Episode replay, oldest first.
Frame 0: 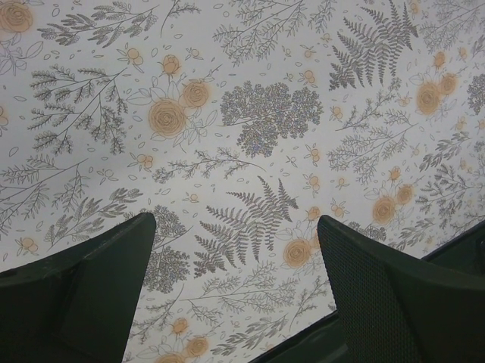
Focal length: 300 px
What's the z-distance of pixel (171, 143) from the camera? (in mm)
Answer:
The estimated depth of pixel (171, 143) from the camera is 325 mm.
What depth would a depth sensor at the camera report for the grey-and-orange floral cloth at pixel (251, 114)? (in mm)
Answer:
In this image, the depth of the grey-and-orange floral cloth at pixel (251, 114) is roughly 347 mm.
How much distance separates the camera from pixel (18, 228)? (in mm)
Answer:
Pixel (18, 228) sits 294 mm from the camera.
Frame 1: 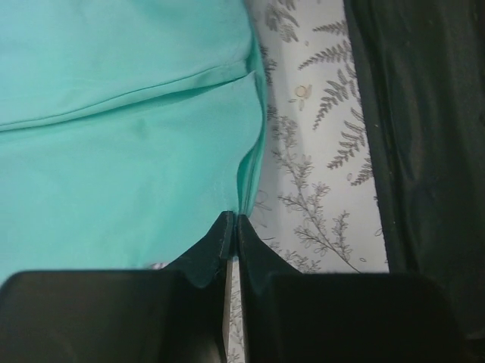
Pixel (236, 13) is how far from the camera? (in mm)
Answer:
Pixel (236, 13) lies at roughly 204 mm from the camera.
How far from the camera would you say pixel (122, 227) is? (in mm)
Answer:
The range from the camera to pixel (122, 227) is 216 mm.
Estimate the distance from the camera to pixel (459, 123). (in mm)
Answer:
The camera depth at pixel (459, 123) is 196 mm.
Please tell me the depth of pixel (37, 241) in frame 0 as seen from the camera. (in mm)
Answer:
The distance from the camera to pixel (37, 241) in frame 0 is 301 mm.
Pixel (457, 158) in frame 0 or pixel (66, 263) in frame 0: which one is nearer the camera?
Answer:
Weighing pixel (457, 158) in frame 0 against pixel (66, 263) in frame 0 for camera distance, the nearer is pixel (66, 263) in frame 0.
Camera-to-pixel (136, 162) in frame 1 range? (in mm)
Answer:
From the lens, pixel (136, 162) in frame 1 is about 214 mm away.
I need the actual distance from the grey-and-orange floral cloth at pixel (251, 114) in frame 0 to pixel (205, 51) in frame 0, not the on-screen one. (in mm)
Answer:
The estimated distance from pixel (205, 51) in frame 0 to the grey-and-orange floral cloth at pixel (251, 114) in frame 0 is 84 mm.
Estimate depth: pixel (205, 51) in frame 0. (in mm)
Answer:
The range from the camera to pixel (205, 51) in frame 0 is 321 mm.
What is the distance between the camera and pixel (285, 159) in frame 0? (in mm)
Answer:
By my estimate, pixel (285, 159) in frame 0 is 369 mm from the camera.
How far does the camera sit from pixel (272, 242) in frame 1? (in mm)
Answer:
The estimated depth of pixel (272, 242) in frame 1 from the camera is 209 mm.
